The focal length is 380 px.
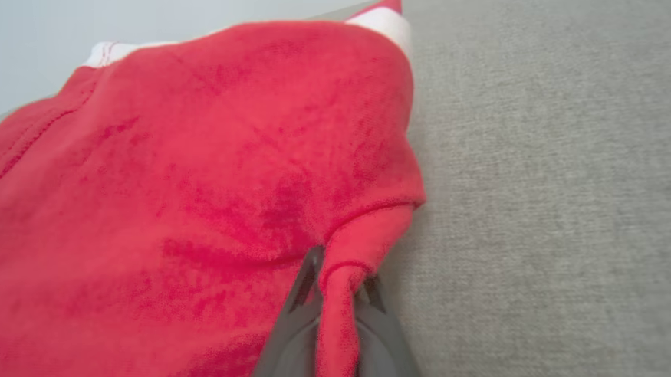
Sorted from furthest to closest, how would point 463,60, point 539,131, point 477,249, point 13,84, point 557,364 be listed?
point 13,84, point 463,60, point 539,131, point 477,249, point 557,364

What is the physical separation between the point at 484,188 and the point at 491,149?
2.0 cm

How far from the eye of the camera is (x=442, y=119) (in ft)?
0.519

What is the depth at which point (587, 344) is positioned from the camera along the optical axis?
0.084 m

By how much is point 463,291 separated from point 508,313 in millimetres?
13

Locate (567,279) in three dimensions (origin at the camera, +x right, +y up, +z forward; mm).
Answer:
(63, -24, 96)

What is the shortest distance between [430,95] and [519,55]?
0.044 meters

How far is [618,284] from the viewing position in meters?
0.091

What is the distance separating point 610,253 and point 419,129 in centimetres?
8.4

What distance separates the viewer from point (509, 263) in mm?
104

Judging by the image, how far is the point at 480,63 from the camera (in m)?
0.179

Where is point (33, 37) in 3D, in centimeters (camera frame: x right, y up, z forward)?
(-45.8, 22.7, 61.5)

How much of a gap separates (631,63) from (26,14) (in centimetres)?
74.9

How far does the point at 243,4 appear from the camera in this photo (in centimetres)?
53.0

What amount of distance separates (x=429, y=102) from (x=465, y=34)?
0.200 ft

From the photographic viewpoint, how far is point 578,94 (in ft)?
0.474

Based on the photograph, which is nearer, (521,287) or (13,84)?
(521,287)

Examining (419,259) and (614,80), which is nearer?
(419,259)

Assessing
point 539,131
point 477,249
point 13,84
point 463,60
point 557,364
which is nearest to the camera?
point 557,364

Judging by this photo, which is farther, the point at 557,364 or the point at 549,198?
the point at 549,198

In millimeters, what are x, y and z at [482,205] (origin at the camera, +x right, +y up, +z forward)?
(48, -6, 121)

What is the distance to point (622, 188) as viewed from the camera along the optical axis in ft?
0.359

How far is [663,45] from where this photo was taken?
0.151 meters
